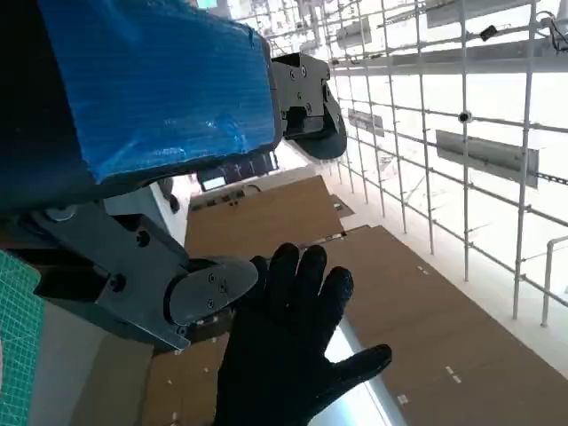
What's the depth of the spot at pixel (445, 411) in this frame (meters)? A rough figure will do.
I'd say 1.8 m.
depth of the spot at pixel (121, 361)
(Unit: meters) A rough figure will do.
Its depth is about 2.2 m.
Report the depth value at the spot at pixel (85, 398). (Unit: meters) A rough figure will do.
Looks like 1.7 m.
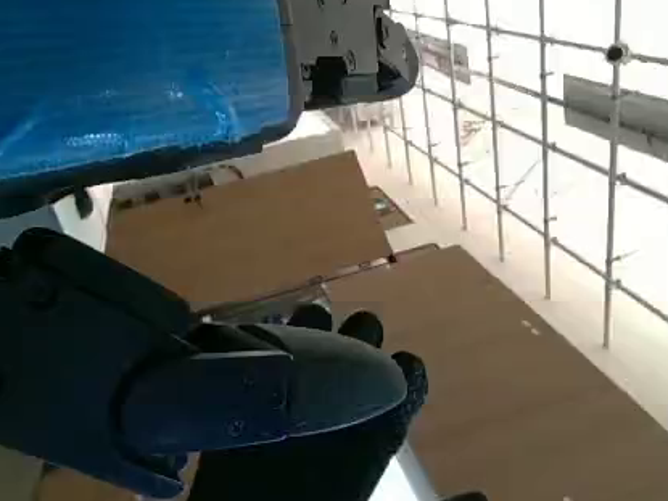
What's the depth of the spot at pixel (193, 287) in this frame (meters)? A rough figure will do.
I'd say 3.8 m.
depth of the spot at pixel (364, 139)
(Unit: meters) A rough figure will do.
Its depth is about 5.7 m.
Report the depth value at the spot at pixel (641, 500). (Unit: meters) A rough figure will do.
Looks like 2.1 m.
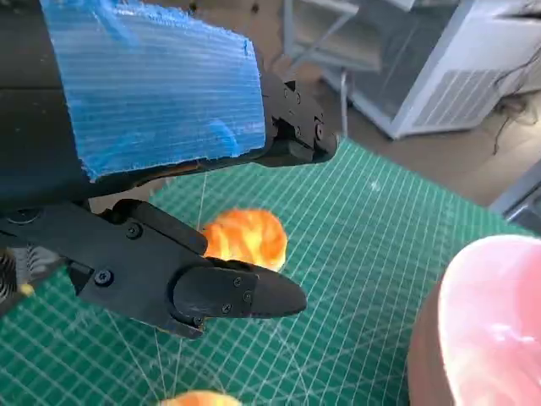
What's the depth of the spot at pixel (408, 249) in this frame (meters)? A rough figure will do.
I'd say 0.3 m.
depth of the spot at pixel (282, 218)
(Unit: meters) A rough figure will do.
Its depth is about 0.3 m.
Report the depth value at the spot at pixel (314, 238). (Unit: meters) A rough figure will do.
Looks like 0.3 m.
